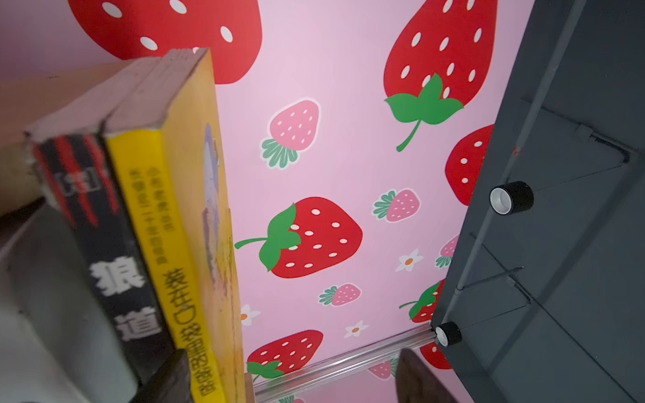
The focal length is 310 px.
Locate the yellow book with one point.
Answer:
[173,234]

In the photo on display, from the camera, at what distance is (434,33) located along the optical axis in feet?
1.266

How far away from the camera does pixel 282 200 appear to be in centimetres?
44.9

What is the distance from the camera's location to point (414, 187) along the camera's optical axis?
535 millimetres

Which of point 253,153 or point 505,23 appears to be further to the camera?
point 505,23

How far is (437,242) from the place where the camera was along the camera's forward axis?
2.149ft

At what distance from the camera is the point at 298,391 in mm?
761

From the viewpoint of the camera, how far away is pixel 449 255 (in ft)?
2.297

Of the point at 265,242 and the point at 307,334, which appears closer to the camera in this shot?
the point at 265,242

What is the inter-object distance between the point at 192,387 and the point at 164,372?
32 millimetres

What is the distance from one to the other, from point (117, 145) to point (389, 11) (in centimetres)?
36.5

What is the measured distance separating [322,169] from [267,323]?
0.338m

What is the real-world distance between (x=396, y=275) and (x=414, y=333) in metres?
0.263

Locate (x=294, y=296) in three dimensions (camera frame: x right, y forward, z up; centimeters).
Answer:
(-5.8, 59.3, -17.1)

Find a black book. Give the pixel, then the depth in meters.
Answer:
(107,243), 0.071 meters

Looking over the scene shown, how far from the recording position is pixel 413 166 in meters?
0.506

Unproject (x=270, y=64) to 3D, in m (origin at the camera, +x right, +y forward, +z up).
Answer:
(-0.060, 0.332, 0.143)

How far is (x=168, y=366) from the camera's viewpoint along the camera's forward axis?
0.266 ft
